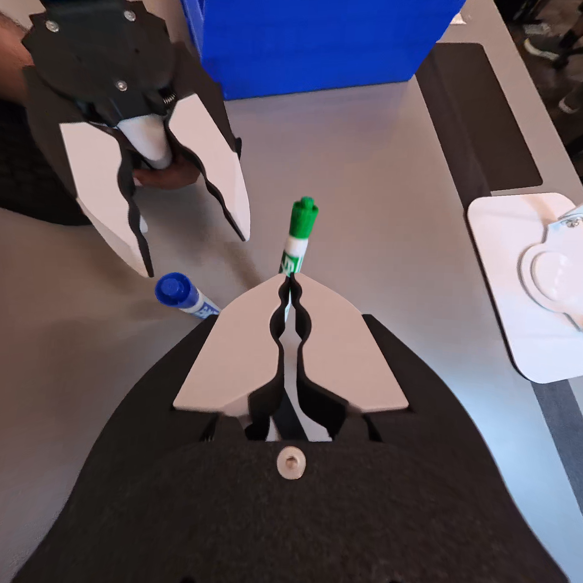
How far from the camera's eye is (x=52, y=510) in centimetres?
19.3

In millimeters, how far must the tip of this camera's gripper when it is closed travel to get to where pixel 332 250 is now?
143

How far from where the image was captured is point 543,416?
0.860 feet

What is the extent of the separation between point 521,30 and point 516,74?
2.233m

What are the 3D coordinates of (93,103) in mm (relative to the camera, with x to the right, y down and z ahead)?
(-115, -109, 142)

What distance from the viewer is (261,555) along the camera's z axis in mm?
39

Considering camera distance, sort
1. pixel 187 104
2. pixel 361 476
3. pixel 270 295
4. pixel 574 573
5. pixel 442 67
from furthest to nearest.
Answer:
pixel 442 67 → pixel 574 573 → pixel 187 104 → pixel 270 295 → pixel 361 476

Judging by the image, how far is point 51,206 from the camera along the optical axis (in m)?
0.228

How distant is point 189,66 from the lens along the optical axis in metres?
0.152

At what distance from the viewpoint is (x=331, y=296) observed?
0.106 metres

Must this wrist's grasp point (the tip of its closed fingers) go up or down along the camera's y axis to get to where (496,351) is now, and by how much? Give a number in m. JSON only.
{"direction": "down", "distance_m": 0.075}

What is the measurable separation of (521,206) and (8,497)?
59.9 centimetres

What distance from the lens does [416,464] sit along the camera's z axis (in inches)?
1.94

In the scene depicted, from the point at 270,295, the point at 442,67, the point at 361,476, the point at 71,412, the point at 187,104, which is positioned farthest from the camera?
the point at 442,67

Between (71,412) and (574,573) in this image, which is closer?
(71,412)

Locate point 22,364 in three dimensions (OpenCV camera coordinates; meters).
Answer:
(-0.234, 0.063, 0.212)

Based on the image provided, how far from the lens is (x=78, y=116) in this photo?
0.452ft

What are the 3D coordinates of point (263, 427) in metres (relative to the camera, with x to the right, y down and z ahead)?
(-0.026, 0.124, 0.225)

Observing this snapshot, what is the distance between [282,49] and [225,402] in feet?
1.119

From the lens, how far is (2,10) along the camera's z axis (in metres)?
0.288

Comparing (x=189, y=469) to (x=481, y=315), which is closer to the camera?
(x=189, y=469)

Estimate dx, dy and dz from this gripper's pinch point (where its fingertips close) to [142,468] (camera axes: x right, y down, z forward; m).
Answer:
(-0.031, 0.046, -0.092)

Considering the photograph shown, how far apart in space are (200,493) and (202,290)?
21.7 centimetres

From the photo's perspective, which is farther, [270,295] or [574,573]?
[574,573]

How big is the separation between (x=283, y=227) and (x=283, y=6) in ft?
0.626

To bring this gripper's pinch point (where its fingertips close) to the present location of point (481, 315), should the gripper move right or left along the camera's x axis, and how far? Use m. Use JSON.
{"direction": "right", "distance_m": 0.217}

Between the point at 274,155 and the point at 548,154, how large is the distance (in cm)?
39.4
